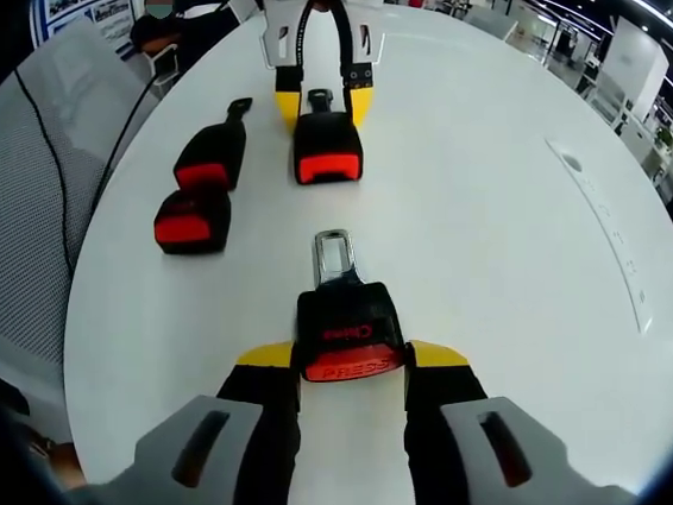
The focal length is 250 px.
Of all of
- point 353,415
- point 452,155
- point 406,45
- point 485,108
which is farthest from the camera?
point 406,45

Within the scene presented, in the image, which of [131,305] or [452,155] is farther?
[452,155]

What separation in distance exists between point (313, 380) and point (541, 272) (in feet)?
0.61

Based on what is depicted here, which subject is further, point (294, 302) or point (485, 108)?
point (485, 108)

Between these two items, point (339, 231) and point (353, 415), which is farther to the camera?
point (339, 231)

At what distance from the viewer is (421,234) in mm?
169

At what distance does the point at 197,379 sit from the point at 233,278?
0.07 m

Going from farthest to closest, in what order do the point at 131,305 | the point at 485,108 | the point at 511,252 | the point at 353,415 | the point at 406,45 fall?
the point at 406,45
the point at 485,108
the point at 511,252
the point at 131,305
the point at 353,415

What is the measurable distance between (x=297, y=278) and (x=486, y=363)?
12.9cm

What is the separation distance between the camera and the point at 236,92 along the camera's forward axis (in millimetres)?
282

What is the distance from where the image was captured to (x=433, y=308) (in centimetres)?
14.3

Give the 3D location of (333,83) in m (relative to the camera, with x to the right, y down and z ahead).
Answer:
(-0.005, -0.222, 0.280)

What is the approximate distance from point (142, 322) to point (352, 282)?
0.15 m

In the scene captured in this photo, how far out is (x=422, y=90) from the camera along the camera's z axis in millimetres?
278

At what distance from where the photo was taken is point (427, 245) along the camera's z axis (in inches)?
6.49

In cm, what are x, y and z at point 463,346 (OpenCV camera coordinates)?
(7.5, 5.7, 13.1)

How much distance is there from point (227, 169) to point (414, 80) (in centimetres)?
29.9

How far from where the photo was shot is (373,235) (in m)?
0.17

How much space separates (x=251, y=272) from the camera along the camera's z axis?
154 millimetres

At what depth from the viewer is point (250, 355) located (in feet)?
0.30

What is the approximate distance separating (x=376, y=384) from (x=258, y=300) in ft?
0.27

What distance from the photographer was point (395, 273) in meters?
0.15

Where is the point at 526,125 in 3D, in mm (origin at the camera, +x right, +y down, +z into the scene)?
(283, -186, 261)
